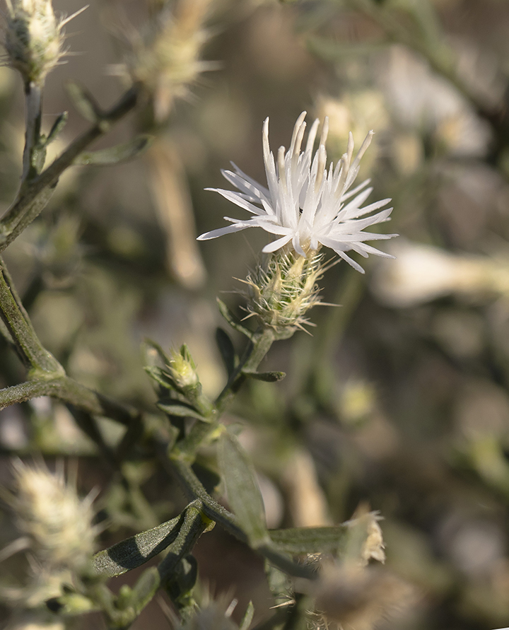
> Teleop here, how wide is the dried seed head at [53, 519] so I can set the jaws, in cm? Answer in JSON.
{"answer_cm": 1.0}
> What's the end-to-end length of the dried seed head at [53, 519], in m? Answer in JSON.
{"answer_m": 0.015}
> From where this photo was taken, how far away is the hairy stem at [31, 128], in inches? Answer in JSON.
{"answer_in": 4.1}
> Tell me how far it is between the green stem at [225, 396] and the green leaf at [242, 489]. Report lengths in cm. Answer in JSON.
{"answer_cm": 1.6}
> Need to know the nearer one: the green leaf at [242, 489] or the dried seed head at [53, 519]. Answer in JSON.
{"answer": "green leaf"}
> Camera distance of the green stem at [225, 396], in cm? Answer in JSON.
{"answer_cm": 10.4}
